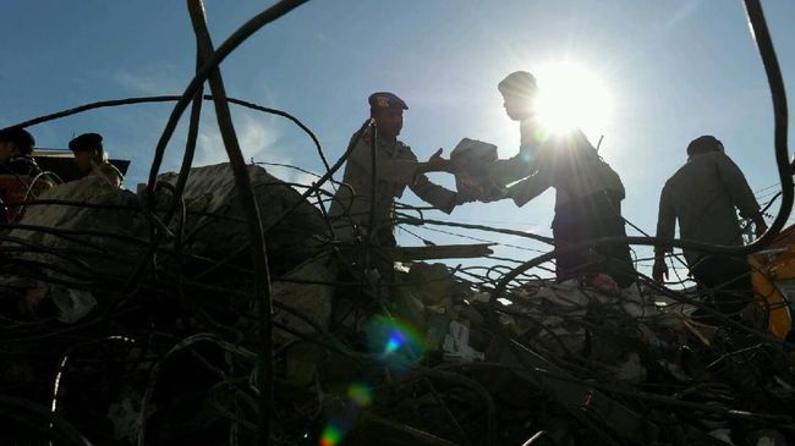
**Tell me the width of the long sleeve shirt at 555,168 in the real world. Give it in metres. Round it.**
about 0.4 metres

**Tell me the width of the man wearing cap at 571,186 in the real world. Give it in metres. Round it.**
about 0.6 metres

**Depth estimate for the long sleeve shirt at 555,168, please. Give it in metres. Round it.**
about 4.4 metres

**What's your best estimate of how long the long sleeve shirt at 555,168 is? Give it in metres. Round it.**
about 0.7 metres

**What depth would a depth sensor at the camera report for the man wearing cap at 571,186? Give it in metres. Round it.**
about 4.3 metres

